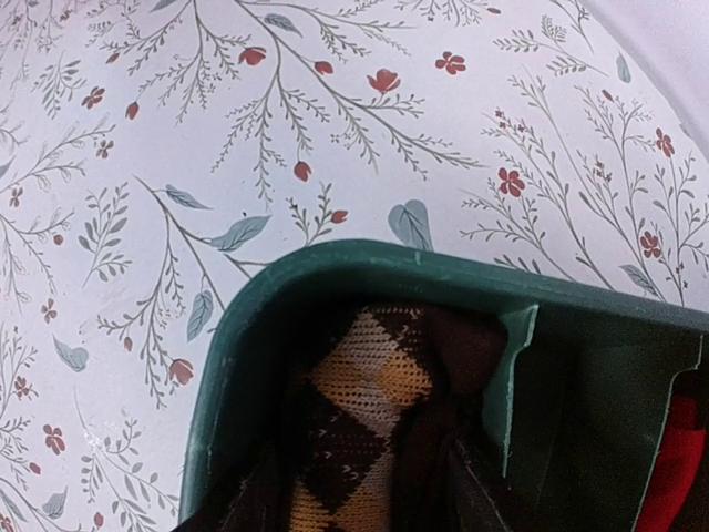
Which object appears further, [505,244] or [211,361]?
[505,244]

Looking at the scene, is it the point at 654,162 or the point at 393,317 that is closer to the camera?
the point at 393,317

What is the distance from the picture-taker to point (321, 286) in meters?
0.079

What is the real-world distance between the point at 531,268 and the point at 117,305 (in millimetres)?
193

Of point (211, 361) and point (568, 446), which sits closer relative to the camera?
point (211, 361)

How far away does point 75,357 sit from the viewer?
14.8 centimetres

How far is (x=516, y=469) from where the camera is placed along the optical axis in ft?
0.444

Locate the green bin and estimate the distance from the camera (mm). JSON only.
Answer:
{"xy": [366, 257], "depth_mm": 71}

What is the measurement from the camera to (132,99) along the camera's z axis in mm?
176

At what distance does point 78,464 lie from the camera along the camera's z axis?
137 millimetres

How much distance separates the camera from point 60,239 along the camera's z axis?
0.160 m

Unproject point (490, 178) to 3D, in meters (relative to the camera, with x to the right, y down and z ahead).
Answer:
(0.063, -0.040, 0.167)

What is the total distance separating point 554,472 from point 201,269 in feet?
0.583

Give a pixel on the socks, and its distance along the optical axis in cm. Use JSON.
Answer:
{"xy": [371, 410], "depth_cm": 8.5}

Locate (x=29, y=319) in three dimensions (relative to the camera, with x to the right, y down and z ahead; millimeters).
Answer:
(-179, 31, 151)

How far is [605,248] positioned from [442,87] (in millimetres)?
117

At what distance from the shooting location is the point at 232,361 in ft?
0.225

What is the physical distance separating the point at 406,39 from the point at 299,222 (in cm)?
12.1

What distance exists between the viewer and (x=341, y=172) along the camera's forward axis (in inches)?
6.55
